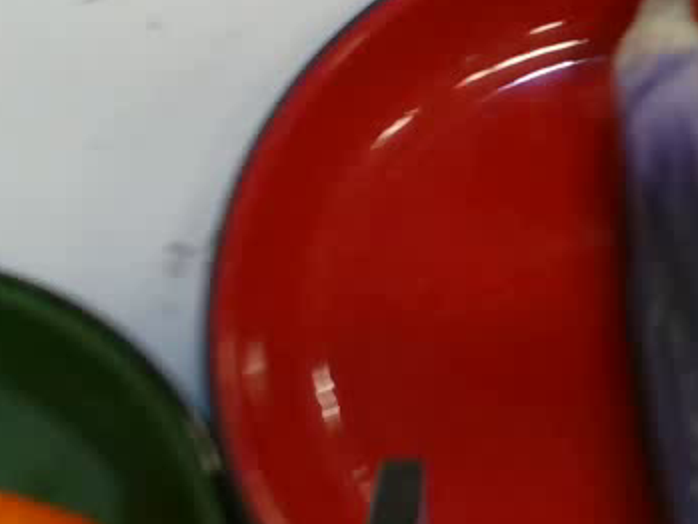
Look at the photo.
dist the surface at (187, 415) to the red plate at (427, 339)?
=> 7.1 cm
